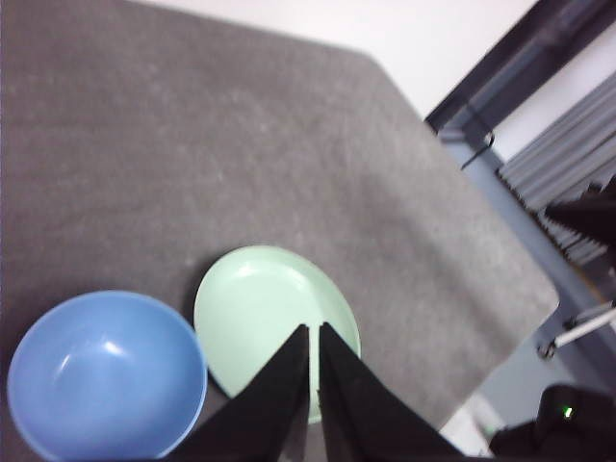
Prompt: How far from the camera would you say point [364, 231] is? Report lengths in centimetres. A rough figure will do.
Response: 70

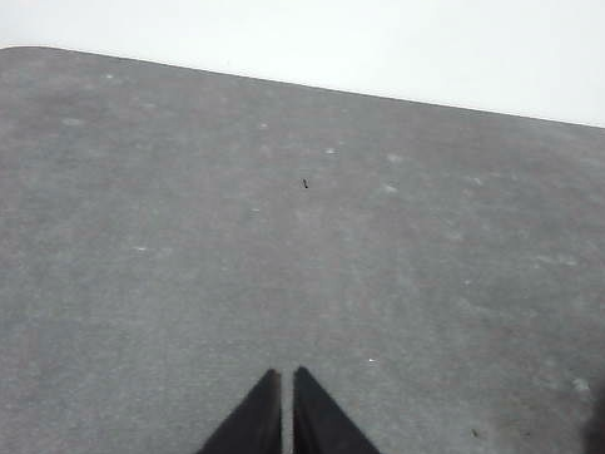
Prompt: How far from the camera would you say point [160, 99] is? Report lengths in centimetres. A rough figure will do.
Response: 59

